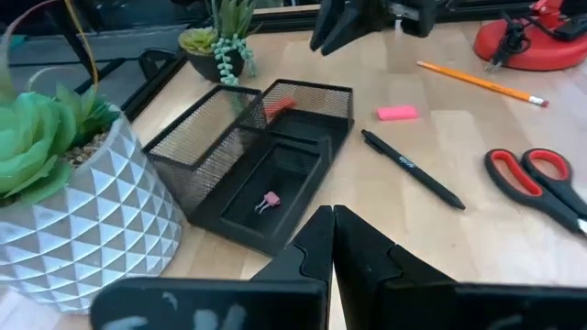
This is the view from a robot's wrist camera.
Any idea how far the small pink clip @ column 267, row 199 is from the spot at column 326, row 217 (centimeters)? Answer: 20.9 centimeters
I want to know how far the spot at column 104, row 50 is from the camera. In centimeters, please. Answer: 299.0 centimeters
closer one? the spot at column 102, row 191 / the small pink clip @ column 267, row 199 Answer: the spot at column 102, row 191
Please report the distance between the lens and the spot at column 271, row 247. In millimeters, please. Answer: 244 millimeters
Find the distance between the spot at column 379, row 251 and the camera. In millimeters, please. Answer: 69 millimeters
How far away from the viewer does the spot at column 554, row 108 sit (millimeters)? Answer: 357 millimeters
